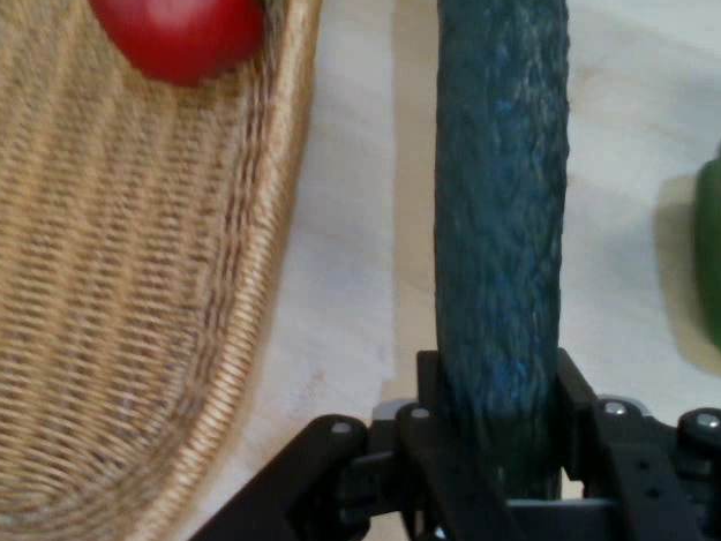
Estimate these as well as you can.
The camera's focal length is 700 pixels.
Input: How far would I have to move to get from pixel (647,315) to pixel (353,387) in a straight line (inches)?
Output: roughly 4.7in
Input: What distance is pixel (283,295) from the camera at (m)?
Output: roughly 0.300m
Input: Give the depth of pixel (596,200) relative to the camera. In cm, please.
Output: roughly 28.4cm
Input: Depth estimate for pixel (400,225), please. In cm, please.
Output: roughly 29.7cm
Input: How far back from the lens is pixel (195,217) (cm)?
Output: roughly 30.9cm
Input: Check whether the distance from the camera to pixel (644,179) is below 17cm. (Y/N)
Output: N
